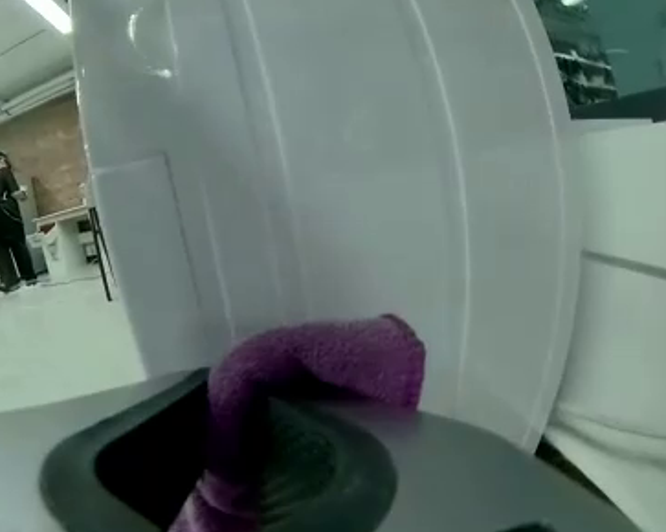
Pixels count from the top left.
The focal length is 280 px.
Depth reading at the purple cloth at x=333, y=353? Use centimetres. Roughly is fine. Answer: About 9 cm
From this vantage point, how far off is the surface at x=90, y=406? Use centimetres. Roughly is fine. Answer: About 5 cm
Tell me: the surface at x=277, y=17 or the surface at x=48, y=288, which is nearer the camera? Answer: The surface at x=277, y=17
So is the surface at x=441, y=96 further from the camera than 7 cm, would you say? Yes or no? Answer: Yes
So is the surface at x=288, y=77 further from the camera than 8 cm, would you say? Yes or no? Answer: Yes
